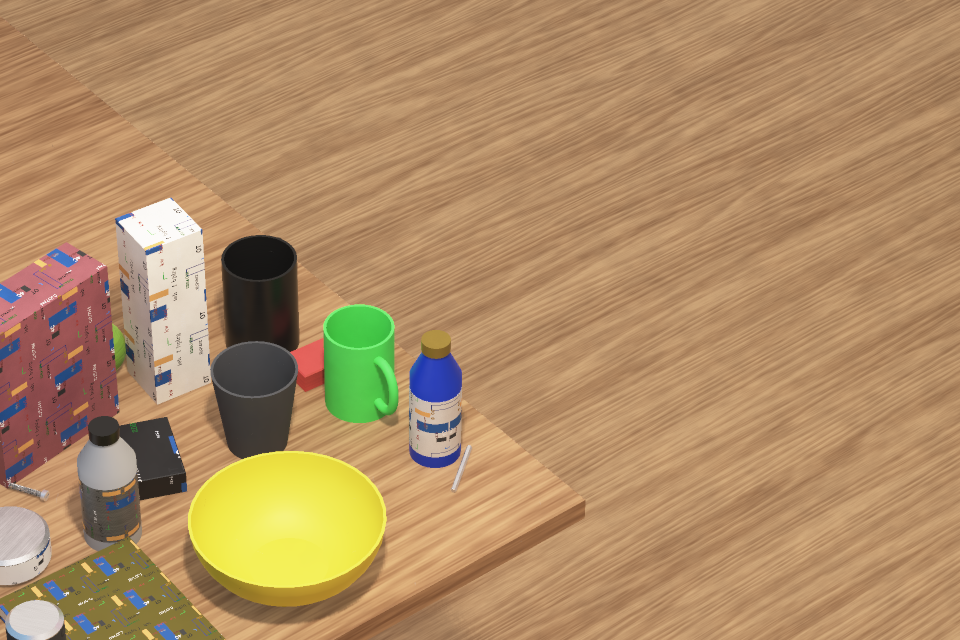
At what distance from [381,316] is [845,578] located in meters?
1.229

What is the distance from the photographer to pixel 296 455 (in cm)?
284.7

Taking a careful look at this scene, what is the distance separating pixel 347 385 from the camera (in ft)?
9.696

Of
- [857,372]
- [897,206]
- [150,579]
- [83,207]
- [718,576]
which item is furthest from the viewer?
[897,206]

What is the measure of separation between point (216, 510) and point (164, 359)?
0.220 meters

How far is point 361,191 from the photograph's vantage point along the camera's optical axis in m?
4.651

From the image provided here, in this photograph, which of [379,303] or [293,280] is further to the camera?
[379,303]

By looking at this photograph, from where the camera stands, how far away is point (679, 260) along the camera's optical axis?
4524mm

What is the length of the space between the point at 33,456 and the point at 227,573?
1.018 feet

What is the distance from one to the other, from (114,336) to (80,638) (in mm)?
412

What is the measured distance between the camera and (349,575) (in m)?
2.723

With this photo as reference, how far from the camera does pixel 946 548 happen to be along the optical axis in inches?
158.39

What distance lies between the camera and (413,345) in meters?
4.350

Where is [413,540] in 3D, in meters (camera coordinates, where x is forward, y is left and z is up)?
(2.851, 0.067, -0.222)

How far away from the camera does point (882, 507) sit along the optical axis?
4087 mm

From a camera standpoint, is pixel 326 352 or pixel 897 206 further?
pixel 897 206

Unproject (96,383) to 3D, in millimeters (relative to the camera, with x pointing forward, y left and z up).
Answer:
(2939, 398, -66)
